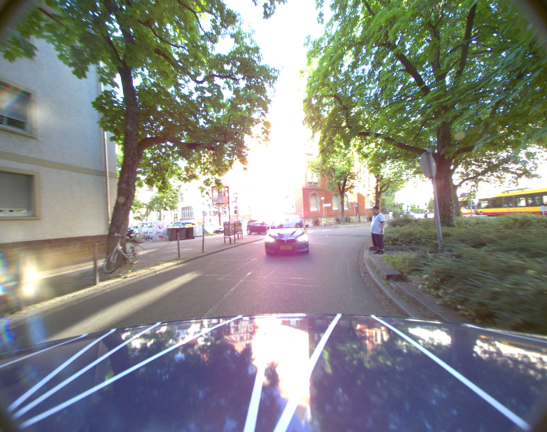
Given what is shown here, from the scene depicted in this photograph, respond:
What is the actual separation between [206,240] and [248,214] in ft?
94.3

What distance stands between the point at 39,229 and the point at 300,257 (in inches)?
391

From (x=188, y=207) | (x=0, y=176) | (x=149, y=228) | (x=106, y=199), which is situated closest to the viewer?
(x=0, y=176)

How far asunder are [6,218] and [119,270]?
4488mm

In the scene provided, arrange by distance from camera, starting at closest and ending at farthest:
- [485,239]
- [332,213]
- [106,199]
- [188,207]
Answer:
1. [485,239]
2. [106,199]
3. [332,213]
4. [188,207]

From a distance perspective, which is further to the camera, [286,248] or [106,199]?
[106,199]

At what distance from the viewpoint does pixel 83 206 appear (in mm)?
8484

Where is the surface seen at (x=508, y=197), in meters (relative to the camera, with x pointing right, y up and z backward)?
(30.33, 2.64, -24.92)

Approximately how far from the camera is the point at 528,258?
2733mm

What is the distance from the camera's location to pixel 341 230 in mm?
19418

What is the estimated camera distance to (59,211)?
7743 millimetres

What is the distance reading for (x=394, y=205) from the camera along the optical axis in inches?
1516

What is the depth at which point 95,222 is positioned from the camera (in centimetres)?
890

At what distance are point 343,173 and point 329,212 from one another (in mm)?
7957

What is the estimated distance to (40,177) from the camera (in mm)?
7256

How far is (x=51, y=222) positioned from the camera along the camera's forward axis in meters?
7.49

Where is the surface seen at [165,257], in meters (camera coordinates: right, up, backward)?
(-4.97, -1.79, -8.78)

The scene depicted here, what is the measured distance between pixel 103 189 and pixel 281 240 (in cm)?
897

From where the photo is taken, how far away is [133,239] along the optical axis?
6981 millimetres

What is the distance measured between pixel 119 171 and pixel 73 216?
4063 millimetres

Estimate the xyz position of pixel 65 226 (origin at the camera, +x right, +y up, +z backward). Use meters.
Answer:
(-8.61, -0.35, -7.91)

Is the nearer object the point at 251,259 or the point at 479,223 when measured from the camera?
the point at 251,259

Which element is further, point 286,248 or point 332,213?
point 332,213
